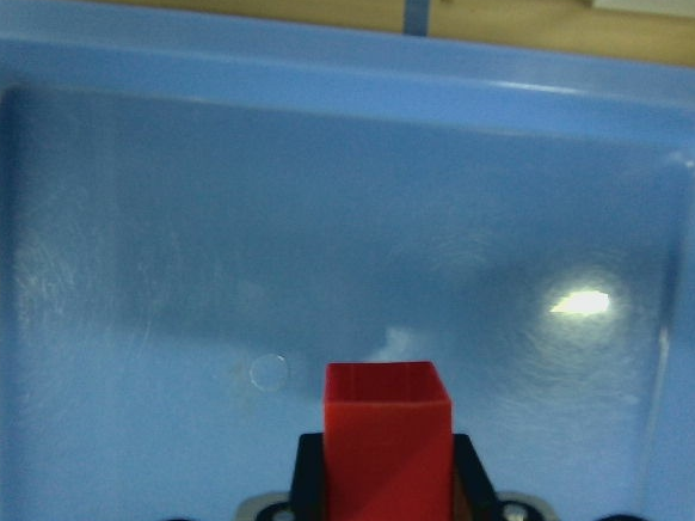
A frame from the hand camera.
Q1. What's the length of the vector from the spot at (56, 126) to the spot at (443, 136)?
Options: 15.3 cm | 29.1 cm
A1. 15.3 cm

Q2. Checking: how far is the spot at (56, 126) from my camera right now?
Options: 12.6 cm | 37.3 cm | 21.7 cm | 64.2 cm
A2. 21.7 cm

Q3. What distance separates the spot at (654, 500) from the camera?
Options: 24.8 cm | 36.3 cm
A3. 24.8 cm

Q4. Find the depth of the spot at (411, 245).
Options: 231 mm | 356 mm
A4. 231 mm

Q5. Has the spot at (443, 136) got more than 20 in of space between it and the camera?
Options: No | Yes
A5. No

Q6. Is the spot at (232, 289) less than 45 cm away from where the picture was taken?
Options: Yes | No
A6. Yes

